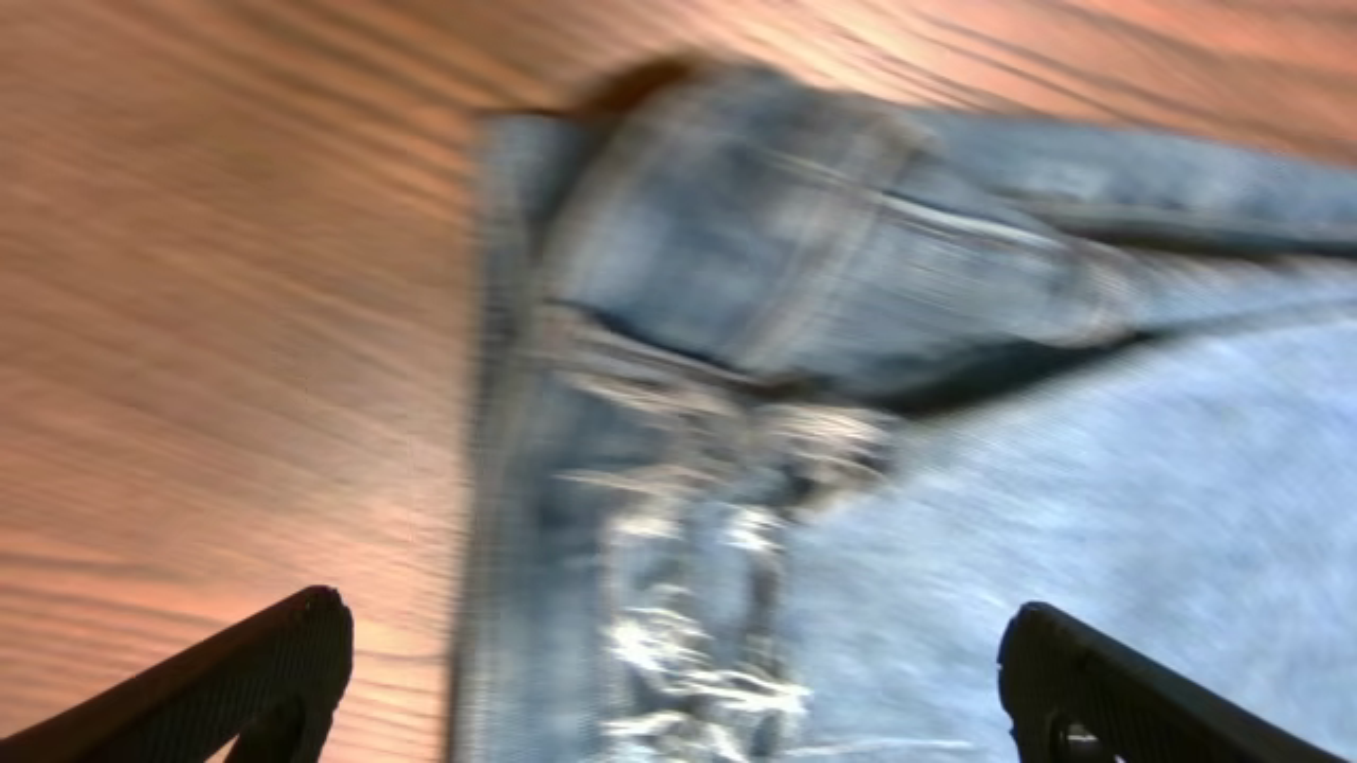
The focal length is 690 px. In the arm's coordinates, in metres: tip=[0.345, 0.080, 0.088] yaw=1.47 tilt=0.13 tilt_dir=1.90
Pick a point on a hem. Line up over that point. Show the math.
Hem: pixel (700, 528)
Spot straight below the gripper: (633, 367)
Offset right in the image ≈ 0.018 m
Offset up in the image ≈ -0.053 m
Image right, in the arm's axes = (cos(yaw), sin(yaw)) = (cos(1.47), sin(1.47)) = (0.101, 0.995)
Image up, in the arm's axes = (-sin(yaw), cos(yaw)) = (-0.995, 0.101)
Move = offset right × image right + offset up × image up = 0.018 × (0.101, 0.995) + (-0.053) × (-0.995, 0.101) = (0.055, 0.013) m
Target = tip + move = (0.345, 0.080) + (0.055, 0.013) = (0.400, 0.093) m
Distance to move = √(0.055² + 0.013²) = 0.057 m
Lined up already (within 0.02 m)? 0.057 ≥ 0.02, so no
